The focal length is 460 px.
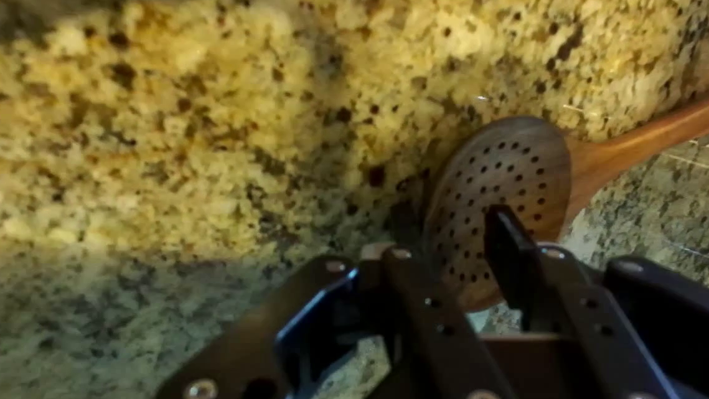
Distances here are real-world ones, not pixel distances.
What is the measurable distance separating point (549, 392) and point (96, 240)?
126 millimetres

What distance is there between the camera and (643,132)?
0.685 feet

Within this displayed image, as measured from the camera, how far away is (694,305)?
0.10 m

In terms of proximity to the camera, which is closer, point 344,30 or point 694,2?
point 344,30

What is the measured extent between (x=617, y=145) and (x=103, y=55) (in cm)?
20.1

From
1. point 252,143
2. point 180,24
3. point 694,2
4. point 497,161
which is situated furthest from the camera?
point 694,2

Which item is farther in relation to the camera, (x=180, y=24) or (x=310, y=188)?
(x=310, y=188)

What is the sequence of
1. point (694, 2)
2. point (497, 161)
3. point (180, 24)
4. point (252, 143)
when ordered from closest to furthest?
point (180, 24), point (252, 143), point (497, 161), point (694, 2)

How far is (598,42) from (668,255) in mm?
168

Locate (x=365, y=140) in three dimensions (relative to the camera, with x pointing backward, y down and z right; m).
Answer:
(-0.162, -0.021, 0.004)

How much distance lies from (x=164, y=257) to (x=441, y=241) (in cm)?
9.8

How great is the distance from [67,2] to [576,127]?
195mm

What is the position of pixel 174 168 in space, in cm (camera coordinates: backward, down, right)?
(-13.9, -0.9, -5.4)

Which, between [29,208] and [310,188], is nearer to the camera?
[29,208]

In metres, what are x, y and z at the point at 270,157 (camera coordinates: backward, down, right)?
(-0.150, -0.014, -0.027)

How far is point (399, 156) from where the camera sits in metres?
0.17

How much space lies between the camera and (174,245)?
14.8 cm

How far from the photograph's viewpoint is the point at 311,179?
0.523ft

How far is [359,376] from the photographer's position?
20.4 centimetres

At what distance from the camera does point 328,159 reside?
0.16 meters

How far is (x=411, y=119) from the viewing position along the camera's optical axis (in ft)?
0.55

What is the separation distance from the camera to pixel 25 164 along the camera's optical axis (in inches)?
4.84
